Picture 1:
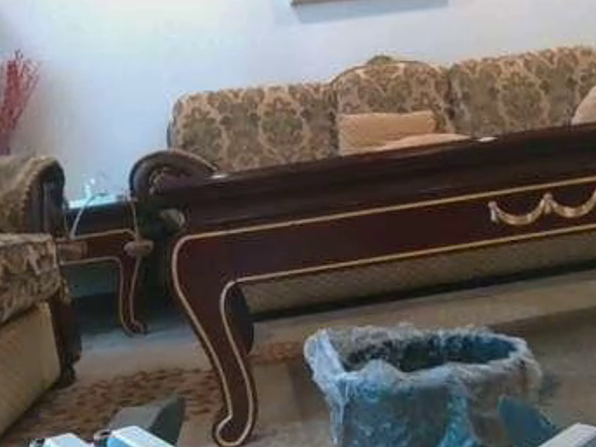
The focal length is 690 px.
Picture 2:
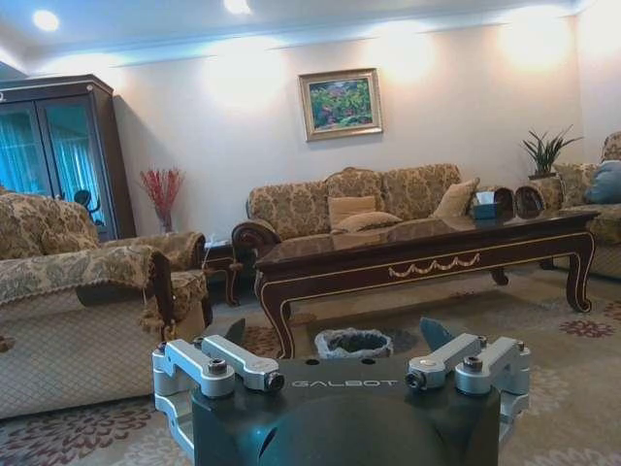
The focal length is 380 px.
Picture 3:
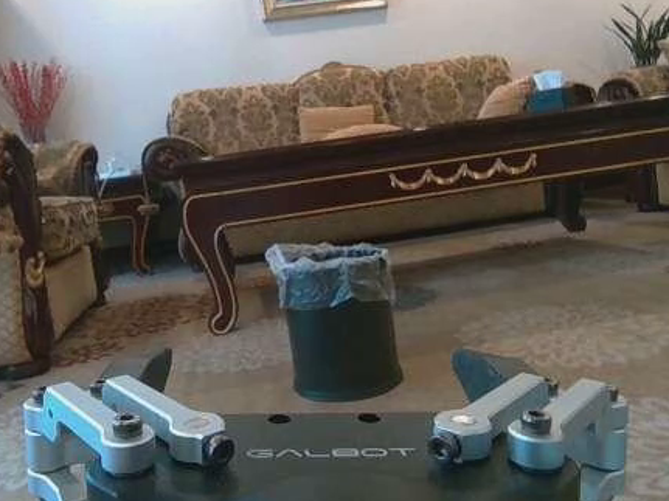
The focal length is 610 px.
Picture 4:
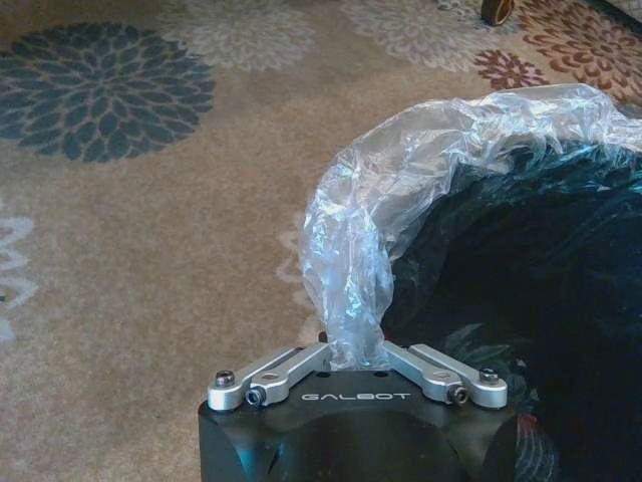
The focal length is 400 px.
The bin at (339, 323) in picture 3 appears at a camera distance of 115 cm.
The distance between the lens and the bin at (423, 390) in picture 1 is 65 cm.
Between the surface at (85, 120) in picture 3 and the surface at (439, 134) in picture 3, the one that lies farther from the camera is the surface at (85, 120) in picture 3.
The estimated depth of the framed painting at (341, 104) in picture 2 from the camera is 386 cm.
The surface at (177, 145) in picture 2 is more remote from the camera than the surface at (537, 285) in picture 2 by 124 cm.
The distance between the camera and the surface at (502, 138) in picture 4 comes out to 18 cm.
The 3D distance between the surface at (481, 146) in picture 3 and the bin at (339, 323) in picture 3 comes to 93 cm.
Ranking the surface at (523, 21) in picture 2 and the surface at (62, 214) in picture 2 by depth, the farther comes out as the surface at (523, 21) in picture 2.
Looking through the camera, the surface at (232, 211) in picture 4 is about 61 cm away.
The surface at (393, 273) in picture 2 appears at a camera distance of 182 cm.
